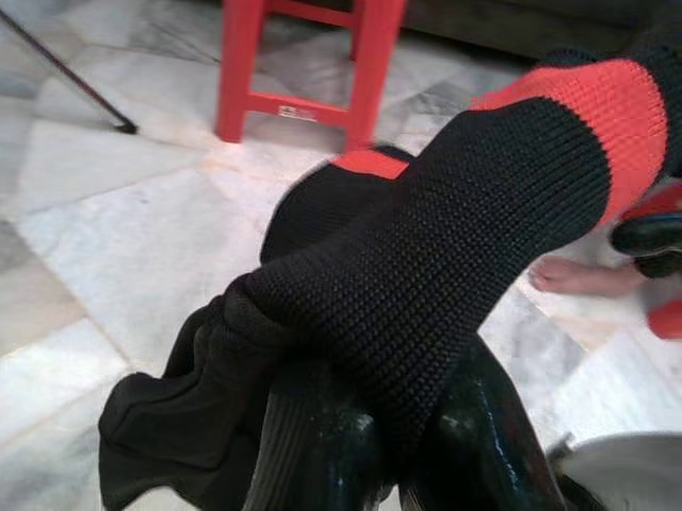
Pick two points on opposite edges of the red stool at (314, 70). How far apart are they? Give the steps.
Actual size ≈ 28.6 cm
Edges: (222, 65), (385, 75)
Size in the image = √((385 − 222)² + (75 − 65)²) = 163 px
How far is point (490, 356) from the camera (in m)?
0.07
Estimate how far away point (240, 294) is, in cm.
7.3
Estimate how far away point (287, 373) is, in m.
0.07
